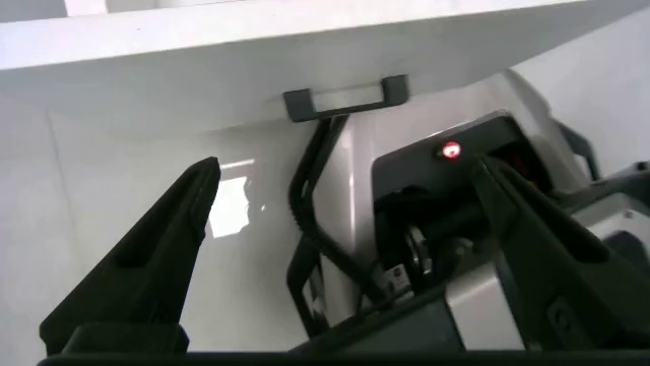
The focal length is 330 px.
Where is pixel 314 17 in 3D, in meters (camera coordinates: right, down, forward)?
(-0.005, -0.080, 0.154)

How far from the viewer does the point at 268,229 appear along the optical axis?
70.0 cm

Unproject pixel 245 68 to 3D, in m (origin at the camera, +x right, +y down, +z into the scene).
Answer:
(-0.044, -0.067, 0.184)

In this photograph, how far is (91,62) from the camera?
14.1cm

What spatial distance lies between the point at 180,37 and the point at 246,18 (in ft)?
0.098

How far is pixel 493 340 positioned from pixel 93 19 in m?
0.343

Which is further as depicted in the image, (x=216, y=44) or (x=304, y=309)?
(x=304, y=309)

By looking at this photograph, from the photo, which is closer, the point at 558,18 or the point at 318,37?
the point at 318,37

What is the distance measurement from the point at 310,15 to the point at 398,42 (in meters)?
0.062

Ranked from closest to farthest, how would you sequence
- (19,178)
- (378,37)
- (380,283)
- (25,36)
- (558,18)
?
(25,36)
(378,37)
(558,18)
(380,283)
(19,178)

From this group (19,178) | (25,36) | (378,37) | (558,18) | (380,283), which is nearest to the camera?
(25,36)

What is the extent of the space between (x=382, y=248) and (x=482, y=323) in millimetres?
237

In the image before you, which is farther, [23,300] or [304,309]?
[23,300]

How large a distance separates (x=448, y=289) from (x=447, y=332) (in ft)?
0.119

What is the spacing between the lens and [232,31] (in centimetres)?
14.7

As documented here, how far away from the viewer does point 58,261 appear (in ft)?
2.206

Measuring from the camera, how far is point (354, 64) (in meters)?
0.214

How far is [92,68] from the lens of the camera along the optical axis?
148 millimetres

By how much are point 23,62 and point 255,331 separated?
0.664 m

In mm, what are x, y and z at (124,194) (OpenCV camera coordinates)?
(-418, 12, 689)

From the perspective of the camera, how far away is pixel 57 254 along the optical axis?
66.6 cm

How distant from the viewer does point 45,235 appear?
2.149 feet

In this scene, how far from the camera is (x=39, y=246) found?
655mm
